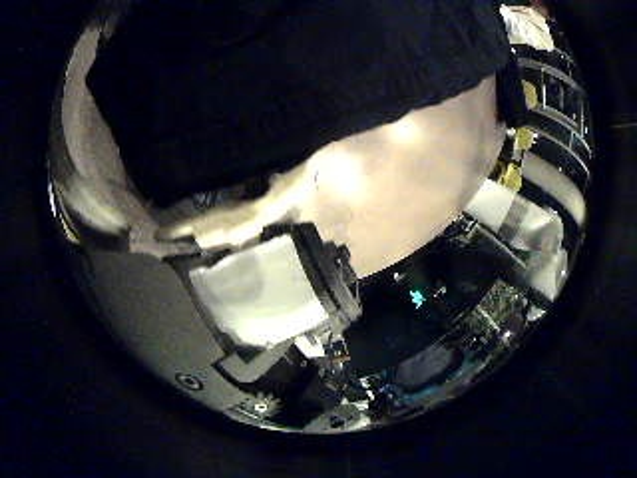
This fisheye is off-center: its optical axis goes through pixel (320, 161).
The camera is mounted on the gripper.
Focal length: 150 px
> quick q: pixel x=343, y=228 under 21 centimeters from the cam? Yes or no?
Yes.
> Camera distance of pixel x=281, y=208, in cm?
~7 centimeters.
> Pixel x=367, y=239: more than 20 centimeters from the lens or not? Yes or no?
No.
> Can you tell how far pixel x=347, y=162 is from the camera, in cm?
~7 centimeters.
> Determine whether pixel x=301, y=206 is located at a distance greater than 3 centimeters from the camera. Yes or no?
Yes.
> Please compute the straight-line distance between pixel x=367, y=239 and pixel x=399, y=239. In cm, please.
~4 centimeters.
